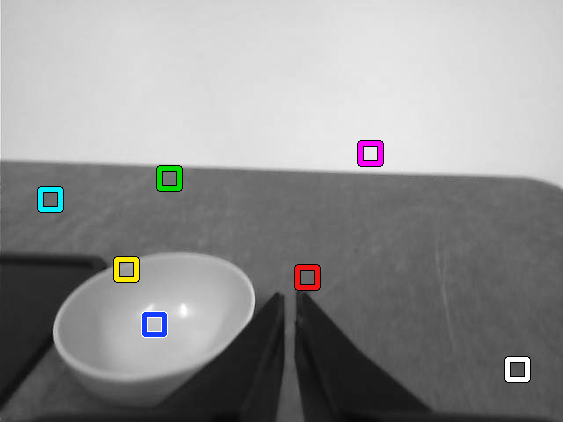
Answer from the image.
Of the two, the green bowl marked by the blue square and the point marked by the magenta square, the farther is the point marked by the magenta square.
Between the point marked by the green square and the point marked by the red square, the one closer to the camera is the point marked by the red square.
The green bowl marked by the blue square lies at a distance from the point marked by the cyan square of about thirty-five centimetres.
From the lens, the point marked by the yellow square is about thirty-four centimetres away.
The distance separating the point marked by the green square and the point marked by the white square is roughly fifty-six centimetres.
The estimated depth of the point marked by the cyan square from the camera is fifty-eight centimetres.
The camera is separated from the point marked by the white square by thirty-one centimetres.
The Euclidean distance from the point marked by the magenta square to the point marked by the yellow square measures fifty centimetres.
